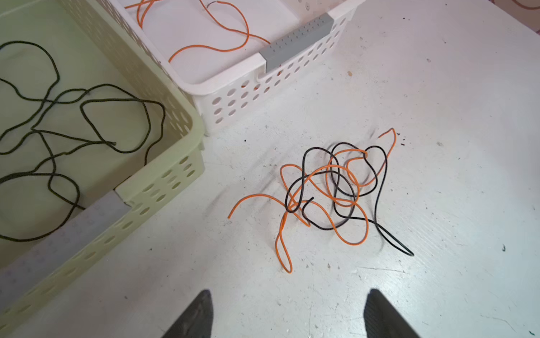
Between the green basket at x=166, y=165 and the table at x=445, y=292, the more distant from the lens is the table.
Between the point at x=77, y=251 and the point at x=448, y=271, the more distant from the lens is the point at x=448, y=271.
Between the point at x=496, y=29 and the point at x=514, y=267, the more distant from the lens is the point at x=496, y=29.
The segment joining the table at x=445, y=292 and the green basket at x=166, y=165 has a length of 27cm.
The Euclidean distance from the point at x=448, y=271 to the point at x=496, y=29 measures 38cm.
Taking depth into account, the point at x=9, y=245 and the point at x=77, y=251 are 11cm apart.
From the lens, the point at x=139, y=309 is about 20cm away.
